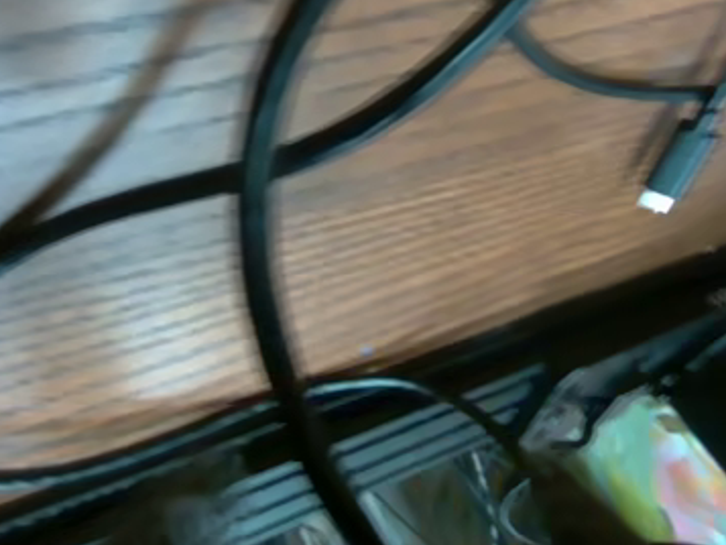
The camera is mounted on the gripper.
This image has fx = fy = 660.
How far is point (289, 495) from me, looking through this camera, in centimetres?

About 22.1cm

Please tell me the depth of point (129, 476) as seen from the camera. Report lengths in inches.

About 7.7in

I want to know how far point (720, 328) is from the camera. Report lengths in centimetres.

About 25.6cm

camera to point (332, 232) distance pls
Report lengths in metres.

About 0.159m

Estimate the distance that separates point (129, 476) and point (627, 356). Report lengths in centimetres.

About 17.2cm

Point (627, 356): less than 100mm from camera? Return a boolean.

False

